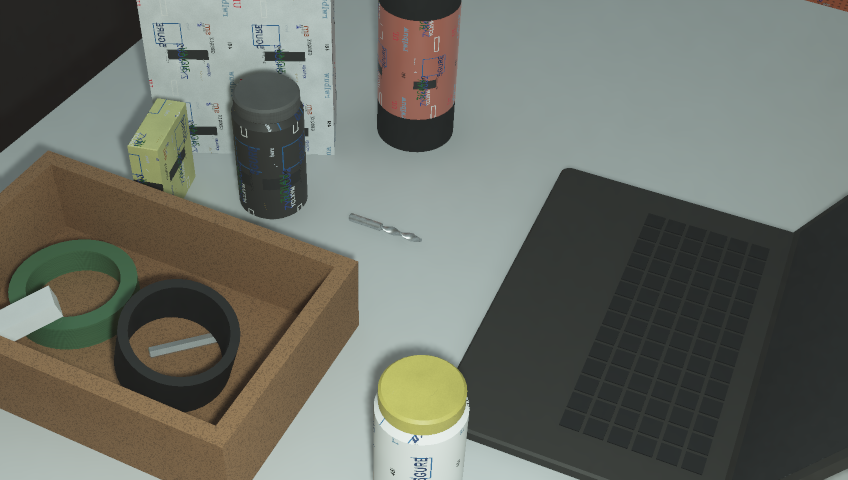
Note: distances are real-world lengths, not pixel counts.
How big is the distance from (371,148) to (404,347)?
25.8 cm

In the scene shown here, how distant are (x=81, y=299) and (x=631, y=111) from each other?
57.6 cm

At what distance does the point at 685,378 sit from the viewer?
0.921m

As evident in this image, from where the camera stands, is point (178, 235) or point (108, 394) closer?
point (108, 394)

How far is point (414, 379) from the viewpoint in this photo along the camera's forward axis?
760mm

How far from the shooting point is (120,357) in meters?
0.861

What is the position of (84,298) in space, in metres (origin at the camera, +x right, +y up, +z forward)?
(-0.285, -0.049, 0.974)

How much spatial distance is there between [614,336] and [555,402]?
87 millimetres

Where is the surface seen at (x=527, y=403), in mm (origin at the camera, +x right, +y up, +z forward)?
(80, -126, 899)

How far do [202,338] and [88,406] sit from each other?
5.12 inches

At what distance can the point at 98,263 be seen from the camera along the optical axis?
0.990 metres

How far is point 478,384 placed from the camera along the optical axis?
910 mm

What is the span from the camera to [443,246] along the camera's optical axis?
1.039 metres

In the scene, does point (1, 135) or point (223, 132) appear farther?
point (1, 135)

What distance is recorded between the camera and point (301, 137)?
100.9cm

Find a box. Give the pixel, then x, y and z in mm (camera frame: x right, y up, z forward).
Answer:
(163,149), at (-224, 78, 999)

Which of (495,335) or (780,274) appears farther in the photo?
(780,274)

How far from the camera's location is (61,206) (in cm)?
102.0
